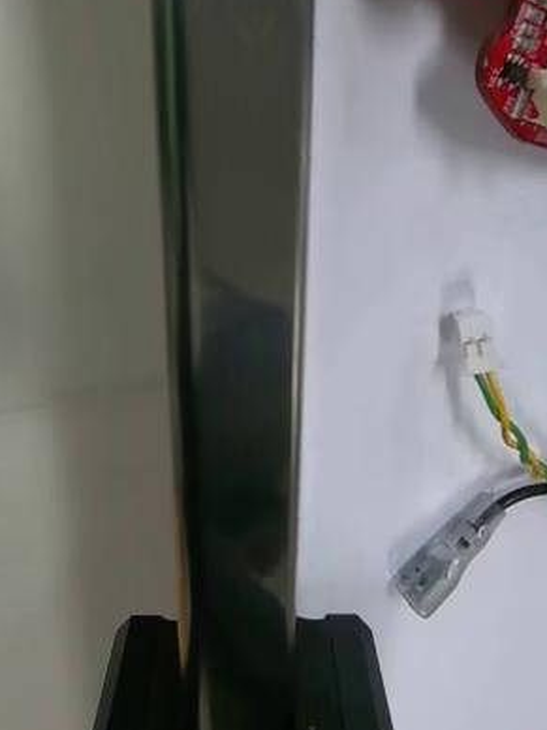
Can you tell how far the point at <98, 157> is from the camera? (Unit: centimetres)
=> Roughly 10.2 centimetres.
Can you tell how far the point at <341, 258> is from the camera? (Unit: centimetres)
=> Roughly 12.9 centimetres.
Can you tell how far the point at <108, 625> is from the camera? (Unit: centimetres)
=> Roughly 14.8 centimetres.
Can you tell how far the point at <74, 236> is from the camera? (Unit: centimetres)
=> Roughly 10.7 centimetres.
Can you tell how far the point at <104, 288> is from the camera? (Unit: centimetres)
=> Roughly 11.2 centimetres.
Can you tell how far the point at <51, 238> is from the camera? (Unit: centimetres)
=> Roughly 10.6 centimetres.
